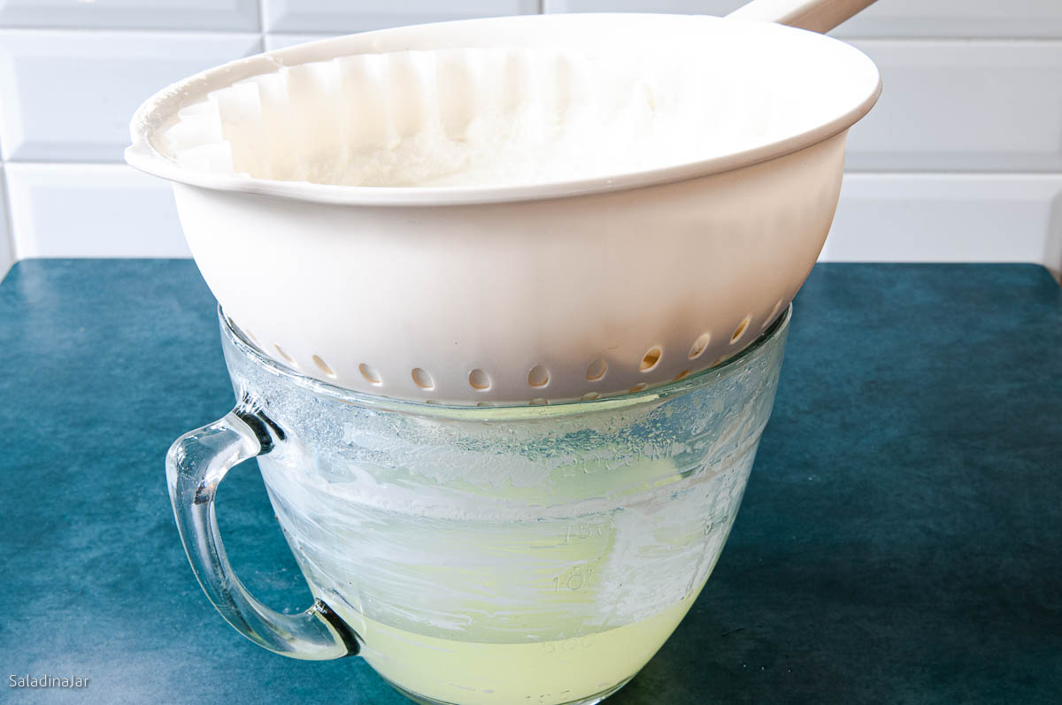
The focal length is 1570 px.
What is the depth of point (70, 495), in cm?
78.2
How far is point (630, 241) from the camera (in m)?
0.46
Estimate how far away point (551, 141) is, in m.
0.68
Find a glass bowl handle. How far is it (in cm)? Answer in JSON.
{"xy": [208, 550], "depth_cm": 56.0}
